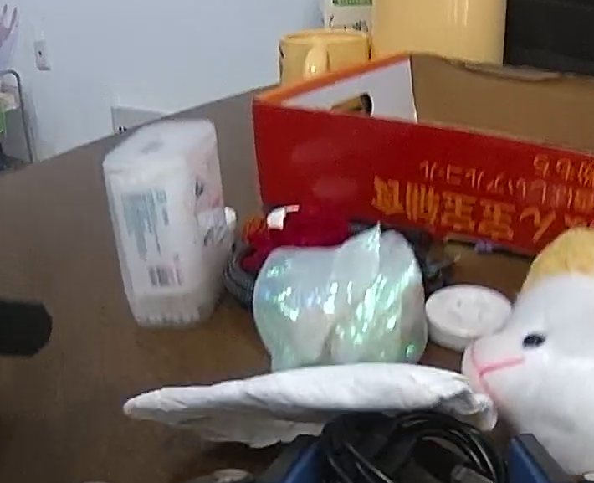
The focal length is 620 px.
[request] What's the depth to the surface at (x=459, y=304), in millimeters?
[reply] around 274 mm
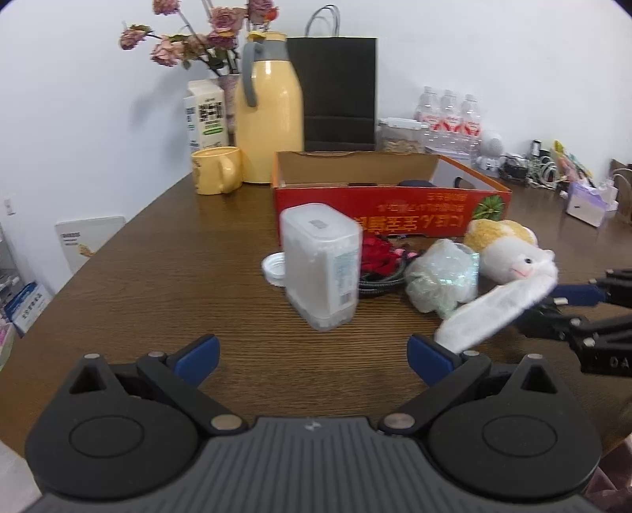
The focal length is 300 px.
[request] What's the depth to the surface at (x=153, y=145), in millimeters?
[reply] around 753 mm
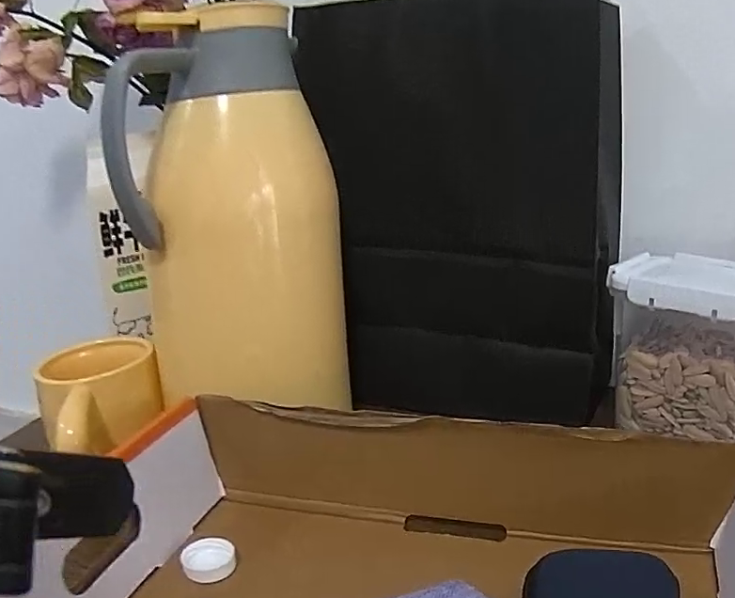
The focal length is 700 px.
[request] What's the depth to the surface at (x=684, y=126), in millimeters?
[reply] around 516 mm
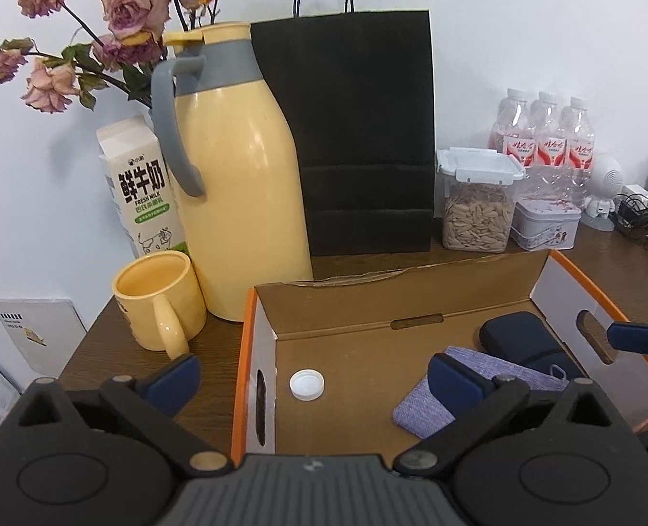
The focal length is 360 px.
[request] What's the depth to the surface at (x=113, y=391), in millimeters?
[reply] around 80 mm
